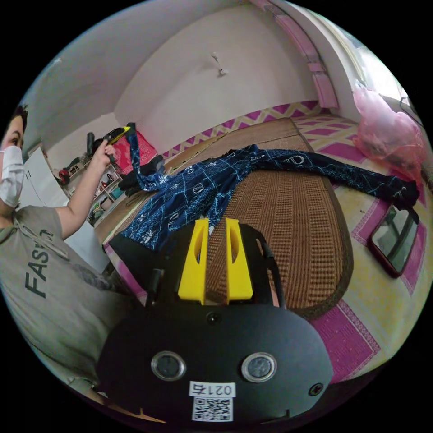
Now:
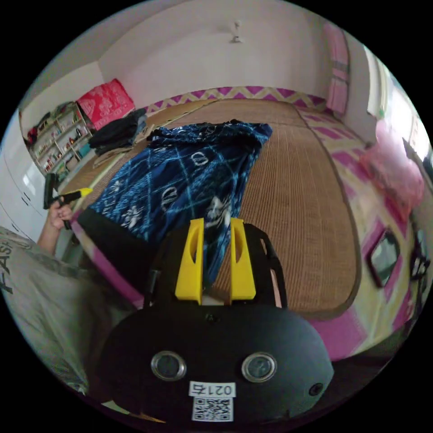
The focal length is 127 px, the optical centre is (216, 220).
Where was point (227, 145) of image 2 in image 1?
[219, 173]
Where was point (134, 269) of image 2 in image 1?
[142, 271]
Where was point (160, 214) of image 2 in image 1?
[165, 232]
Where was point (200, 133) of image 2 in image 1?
[203, 168]
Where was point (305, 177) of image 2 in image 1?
[285, 179]
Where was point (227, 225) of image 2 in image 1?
hidden
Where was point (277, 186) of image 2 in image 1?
[255, 194]
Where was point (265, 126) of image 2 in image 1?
[252, 147]
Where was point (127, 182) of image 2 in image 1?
[149, 214]
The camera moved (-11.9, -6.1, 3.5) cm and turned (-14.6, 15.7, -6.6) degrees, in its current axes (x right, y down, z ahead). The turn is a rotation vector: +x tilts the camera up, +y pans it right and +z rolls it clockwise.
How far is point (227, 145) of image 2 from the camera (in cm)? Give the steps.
In image 1: (219, 173)
Lens distortion: too large to triangulate
Estimated depth ≈ 38.8 cm
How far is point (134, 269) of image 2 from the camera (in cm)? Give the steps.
In image 1: (142, 271)
Lens distortion: too large to triangulate
Estimated depth ≈ 21.3 cm
